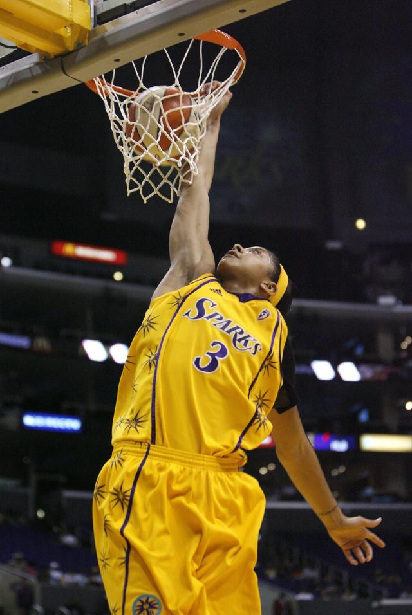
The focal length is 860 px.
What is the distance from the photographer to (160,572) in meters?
2.83

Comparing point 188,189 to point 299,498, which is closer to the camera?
point 188,189

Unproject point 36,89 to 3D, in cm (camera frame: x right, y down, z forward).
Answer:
(-72, -92, 366)

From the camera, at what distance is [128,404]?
3.22 m

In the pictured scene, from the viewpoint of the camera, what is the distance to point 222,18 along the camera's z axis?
10.4ft

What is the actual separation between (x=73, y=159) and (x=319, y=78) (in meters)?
6.84

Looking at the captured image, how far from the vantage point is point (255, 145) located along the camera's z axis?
17.7 metres

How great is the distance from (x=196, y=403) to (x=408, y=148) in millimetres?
14815

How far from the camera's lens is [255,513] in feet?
10.3

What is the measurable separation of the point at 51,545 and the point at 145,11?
626 inches

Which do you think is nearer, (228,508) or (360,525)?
(228,508)

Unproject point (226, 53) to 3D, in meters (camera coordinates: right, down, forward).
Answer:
(0.26, -3.27, 11.13)

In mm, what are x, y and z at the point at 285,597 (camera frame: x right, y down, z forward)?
(1417, 5180, 15391)

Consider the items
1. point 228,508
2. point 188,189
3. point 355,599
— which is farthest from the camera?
point 355,599

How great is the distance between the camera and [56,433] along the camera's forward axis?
69.8 feet

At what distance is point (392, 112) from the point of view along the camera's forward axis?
15961 millimetres

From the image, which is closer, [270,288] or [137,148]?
[270,288]

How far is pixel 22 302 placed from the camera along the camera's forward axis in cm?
2242

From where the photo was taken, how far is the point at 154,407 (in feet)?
9.93

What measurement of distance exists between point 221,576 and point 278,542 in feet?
58.7

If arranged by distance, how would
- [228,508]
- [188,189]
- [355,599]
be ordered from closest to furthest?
[228,508]
[188,189]
[355,599]

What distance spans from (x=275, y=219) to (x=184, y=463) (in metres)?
17.4

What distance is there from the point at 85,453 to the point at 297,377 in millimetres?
5978
